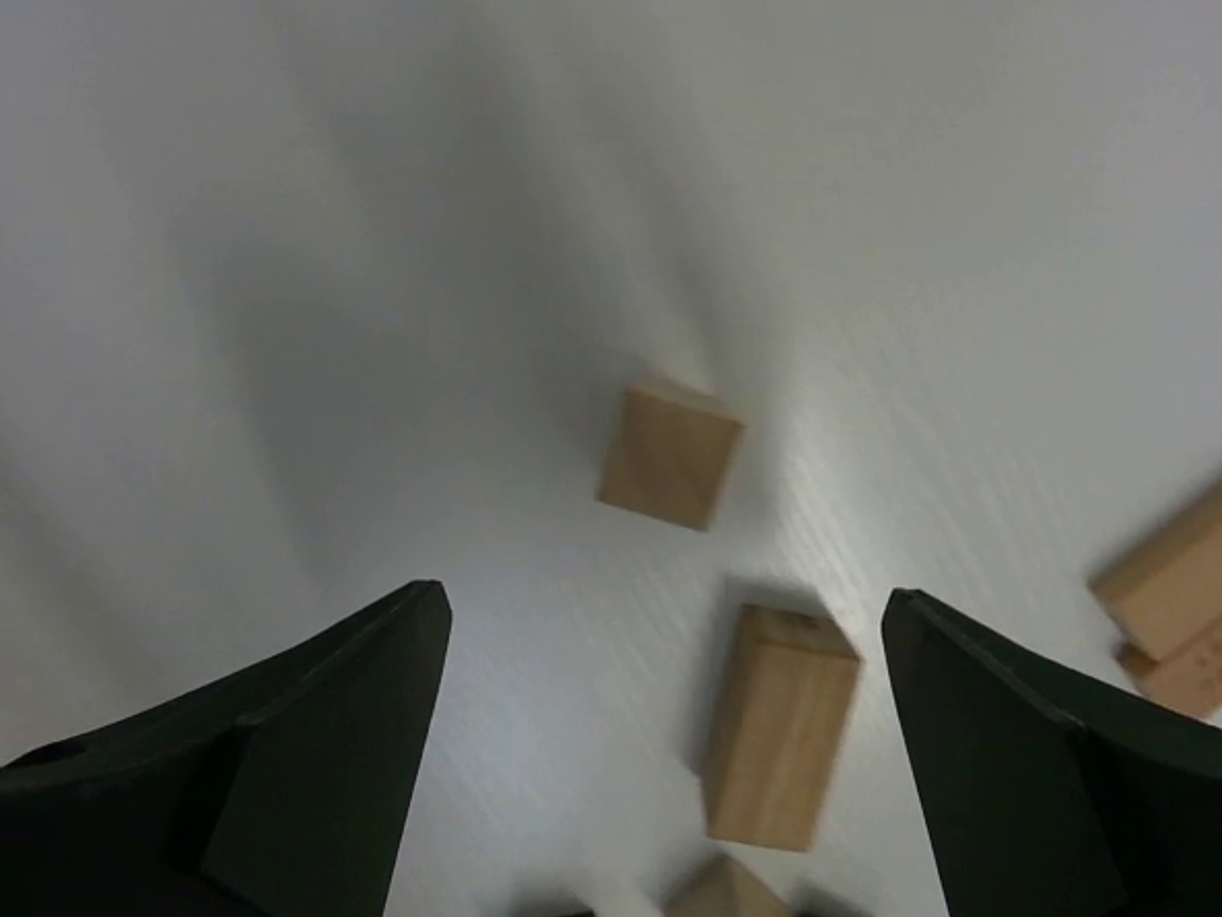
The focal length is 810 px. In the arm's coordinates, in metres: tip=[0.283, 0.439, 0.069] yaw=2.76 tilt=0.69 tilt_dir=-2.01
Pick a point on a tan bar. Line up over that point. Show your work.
Tan bar: pixel (779, 726)
Where the gripper would land: (646, 515)
Gap right in the image ≈ 0.035 m
Gap up in the image ≈ -0.052 m
Image right, in the arm's axes = (cos(yaw), sin(yaw)) = (cos(2.76), sin(2.76)) = (-0.928, 0.372)
Image up, in the arm's axes = (-sin(yaw), cos(yaw)) = (-0.372, -0.928)
Move = gap right · image right + gap up · image up = 0.035 · (-0.928, 0.372) + (-0.052) · (-0.372, -0.928) = (-0.013, 0.061) m
New position = tip + move = (0.283, 0.439) + (-0.013, 0.061) = (0.270, 0.500) m
Distance to move = √((-0.013)² + 0.061²) = 0.062 m
Lined up before the move (within 0.02 m)? 0.062 ≥ 0.02, so no
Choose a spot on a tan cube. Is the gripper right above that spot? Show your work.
Tan cube: pixel (670, 452)
Where the gripper would land: (646, 515)
Gap right in the image ≈ 0.005 m
Gap up in the image ≈ 0.022 m
Image right, in the arm's axes = (cos(yaw), sin(yaw)) = (cos(2.76), sin(2.76)) = (-0.928, 0.372)
Image up, in the arm's axes = (-sin(yaw), cos(yaw)) = (-0.372, -0.928)
Move = gap right · image right + gap up · image up = 0.005 · (-0.928, 0.372) + 0.022 · (-0.372, -0.928) = (-0.013, -0.019) m
New position = tip + move = (0.283, 0.439) + (-0.013, -0.019) = (0.270, 0.420) m
Distance to move = √((-0.013)² + (-0.019)²) = 0.023 m
Lined up (within 0.02 m)? 0.023 ≥ 0.02, so no
